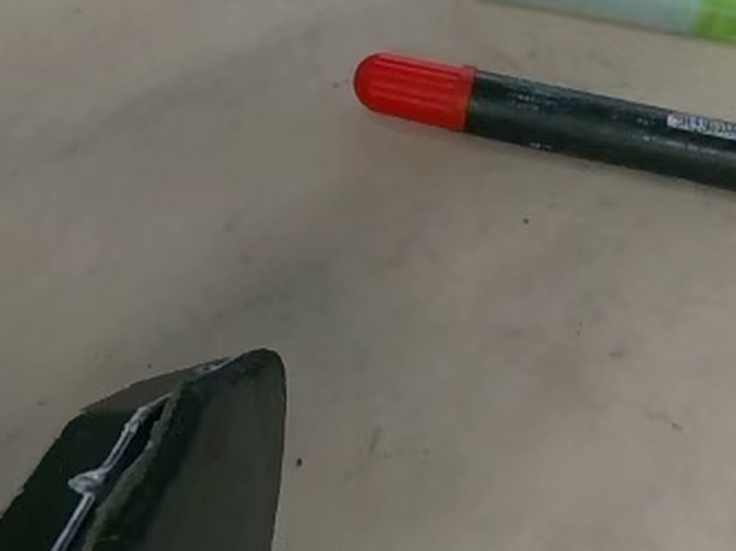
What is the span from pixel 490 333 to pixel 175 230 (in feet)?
0.251

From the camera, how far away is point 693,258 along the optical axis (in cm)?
20.7

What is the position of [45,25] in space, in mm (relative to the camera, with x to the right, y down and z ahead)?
(-82, -64, 236)

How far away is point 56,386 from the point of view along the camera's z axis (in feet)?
0.621

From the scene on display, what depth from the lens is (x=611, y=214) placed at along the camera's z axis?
21.3 cm

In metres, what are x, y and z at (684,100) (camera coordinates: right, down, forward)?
(0.088, -0.049, 0.234)

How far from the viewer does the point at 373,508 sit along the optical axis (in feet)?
0.576

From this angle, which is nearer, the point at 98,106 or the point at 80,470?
the point at 80,470

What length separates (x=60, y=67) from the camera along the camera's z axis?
0.230m

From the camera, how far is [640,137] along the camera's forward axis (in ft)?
0.701

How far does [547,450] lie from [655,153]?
3.27 inches

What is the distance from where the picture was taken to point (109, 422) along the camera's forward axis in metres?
0.076

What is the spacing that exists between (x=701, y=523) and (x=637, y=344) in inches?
1.67

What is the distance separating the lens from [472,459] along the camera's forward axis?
18.1cm

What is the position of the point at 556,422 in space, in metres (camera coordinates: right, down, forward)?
(0.041, 0.032, 0.185)

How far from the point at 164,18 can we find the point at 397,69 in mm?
66

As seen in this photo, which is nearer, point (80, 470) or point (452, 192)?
point (80, 470)

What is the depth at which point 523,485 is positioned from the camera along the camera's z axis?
7.02 inches

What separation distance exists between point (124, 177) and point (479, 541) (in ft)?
0.387

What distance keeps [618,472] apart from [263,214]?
101mm
